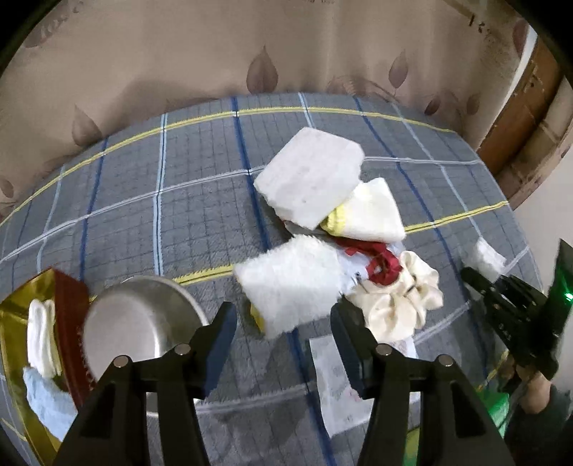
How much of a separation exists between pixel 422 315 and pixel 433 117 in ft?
1.676

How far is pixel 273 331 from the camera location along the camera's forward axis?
0.135m

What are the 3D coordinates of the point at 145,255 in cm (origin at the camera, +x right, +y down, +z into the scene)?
(-13.2, 0.8, 18.1)

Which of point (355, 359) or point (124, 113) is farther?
point (124, 113)

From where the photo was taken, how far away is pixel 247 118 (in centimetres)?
26.2

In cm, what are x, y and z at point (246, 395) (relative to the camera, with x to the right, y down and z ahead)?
(-2.8, 11.4, 13.9)

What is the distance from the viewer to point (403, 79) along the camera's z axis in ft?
0.970

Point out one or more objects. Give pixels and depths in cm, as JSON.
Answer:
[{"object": "metal bowl", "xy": [143, 318], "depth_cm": 12.0}, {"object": "fluffy white cloth", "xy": [290, 287], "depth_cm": 13.4}]

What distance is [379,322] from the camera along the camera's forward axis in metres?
0.152

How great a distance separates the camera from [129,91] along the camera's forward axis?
7.42 inches

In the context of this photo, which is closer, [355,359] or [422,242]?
[355,359]

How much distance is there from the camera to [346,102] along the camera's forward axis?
304 millimetres

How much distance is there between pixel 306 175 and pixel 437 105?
0.521 metres

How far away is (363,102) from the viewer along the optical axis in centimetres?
31.6

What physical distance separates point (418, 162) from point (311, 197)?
0.257 m

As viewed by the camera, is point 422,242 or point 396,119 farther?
point 396,119

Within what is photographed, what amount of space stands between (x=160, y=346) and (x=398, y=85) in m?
0.536

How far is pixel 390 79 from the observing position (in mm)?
295
